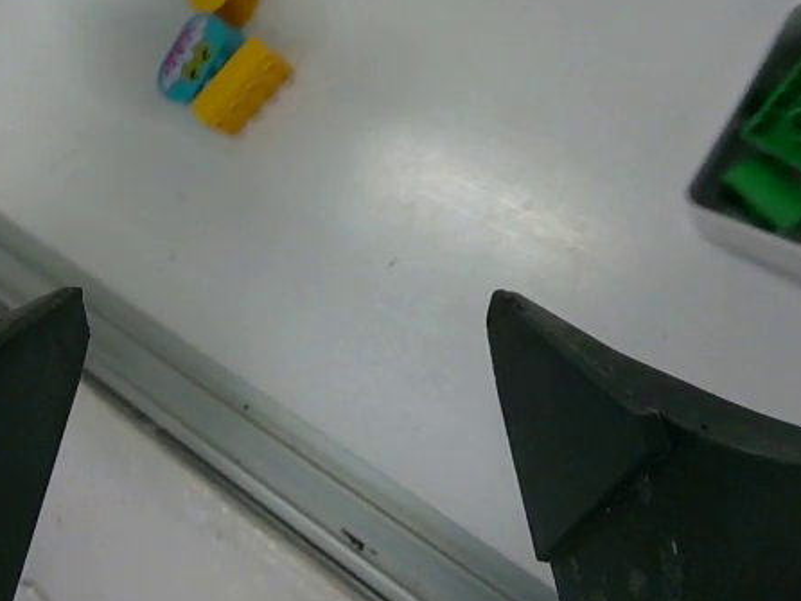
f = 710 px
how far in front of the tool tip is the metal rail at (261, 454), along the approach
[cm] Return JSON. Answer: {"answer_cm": 8.8}
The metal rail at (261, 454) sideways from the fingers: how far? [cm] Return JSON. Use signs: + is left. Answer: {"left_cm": 2.7}
